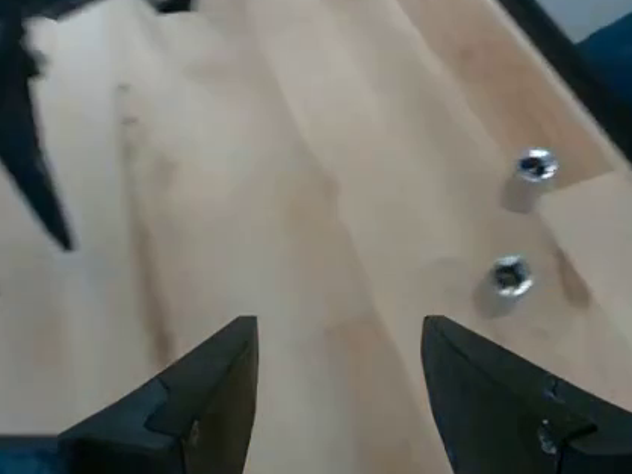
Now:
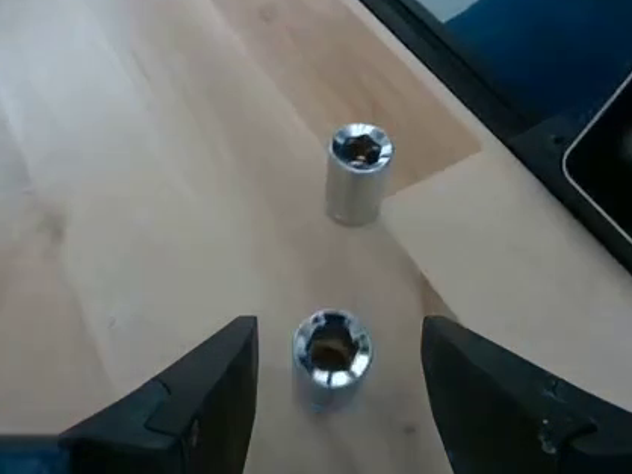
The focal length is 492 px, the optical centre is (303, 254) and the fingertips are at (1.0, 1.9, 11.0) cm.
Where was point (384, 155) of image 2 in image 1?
[550, 171]
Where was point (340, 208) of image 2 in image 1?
[512, 199]
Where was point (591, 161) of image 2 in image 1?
out of view
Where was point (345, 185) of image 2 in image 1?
[520, 187]
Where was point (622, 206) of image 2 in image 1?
out of view
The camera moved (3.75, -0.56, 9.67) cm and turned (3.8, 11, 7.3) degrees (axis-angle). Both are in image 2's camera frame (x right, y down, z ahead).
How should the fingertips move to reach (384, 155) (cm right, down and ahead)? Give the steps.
Match in image 1: (550, 171)
Lens distortion: small
Without the rotation = (550, 171) rotated by (-3.8, -11, -7.3) degrees = (430, 186)
Disparity in x = 430 - 384 = 46 px
Pixels from centre = 430 - 303 = 127 px
Depth = (focal length * move right - pixels from centre * move ahead) / disparity = (492 * 3.75 - 127 * 9.67) / 46 = (1845 - 1228.09) / 46 = 616.91 / 46 = 13.4 cm
Right of the camera = (x - centre x) * depth / focal length = (384 - 303) * 13.4 / 492 = 2.2 cm
Down from the camera = (y - centre y) * depth / focal length = (155 - 254) * 13.4 / 492 = -2.7 cm
Offset = (right, down, depth) - fingertips = (2.2, -2.7, 13.4) - (1.0, 1.9, 11.0) = (1.2, -4.6, 2.4) cm
Is that point where the fingertips would close? no
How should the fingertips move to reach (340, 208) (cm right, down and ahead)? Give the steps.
Match in image 1: (512, 199)
Lens distortion: small
Without the rotation = (512, 199) rotated by (-3.8, -11, -7.3) degrees = (401, 215)
Disparity in x = 401 - 340 = 61 px
Pixels from centre = 401 - 303 = 98 px
Depth = (focal length * move right - pixels from centre * move ahead) / disparity = (492 * 3.75 - 98 * 9.67) / 61 = (1845 - 947.66) / 61 = 897.34 / 61 = 14.7 cm
Right of the camera = (x - centre x) * depth / focal length = (340 - 303) * 14.7 / 492 = 1.1 cm
Down from the camera = (y - centre y) * depth / focal length = (208 - 254) * 14.7 / 492 = -1.4 cm
Offset = (right, down, depth) - fingertips = (1.1, -1.4, 14.7) - (1.0, 1.9, 11.0) = (0.1, -3.3, 3.7) cm
Is that point where the fingertips would close? no
